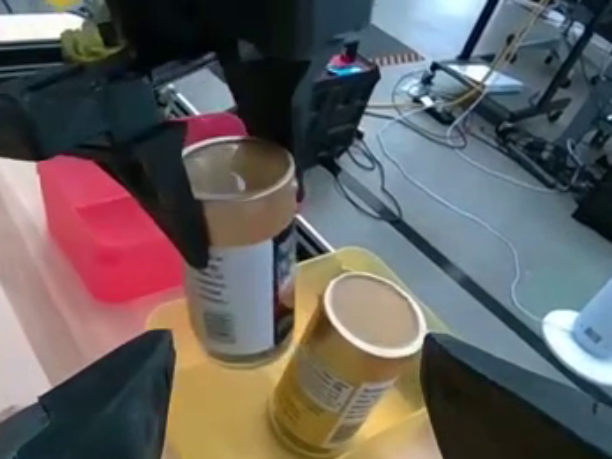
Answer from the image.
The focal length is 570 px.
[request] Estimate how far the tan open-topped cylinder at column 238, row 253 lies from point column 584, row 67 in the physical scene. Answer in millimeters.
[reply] Looks like 3429 mm.
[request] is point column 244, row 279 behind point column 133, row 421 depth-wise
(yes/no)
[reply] Yes
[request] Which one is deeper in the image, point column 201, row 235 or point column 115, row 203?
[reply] Point column 115, row 203 sits farther back.
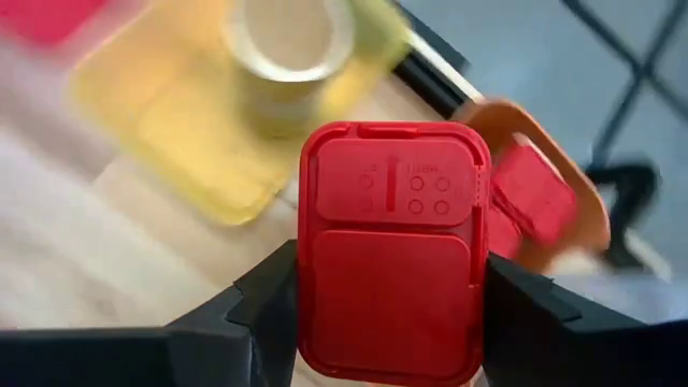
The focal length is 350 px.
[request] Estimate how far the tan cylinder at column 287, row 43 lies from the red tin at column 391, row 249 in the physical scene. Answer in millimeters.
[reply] Looks like 138 mm.
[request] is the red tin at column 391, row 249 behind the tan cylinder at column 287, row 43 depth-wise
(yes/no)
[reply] No
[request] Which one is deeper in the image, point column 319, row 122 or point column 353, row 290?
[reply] Point column 319, row 122 sits farther back.
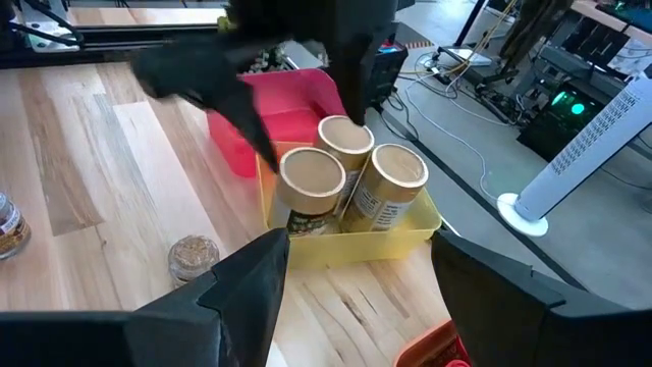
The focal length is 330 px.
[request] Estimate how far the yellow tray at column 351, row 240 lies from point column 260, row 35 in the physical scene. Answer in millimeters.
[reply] Looks like 199 mm.
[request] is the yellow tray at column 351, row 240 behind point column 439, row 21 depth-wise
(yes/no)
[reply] No
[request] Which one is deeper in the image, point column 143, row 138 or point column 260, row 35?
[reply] Point column 143, row 138 sits farther back.
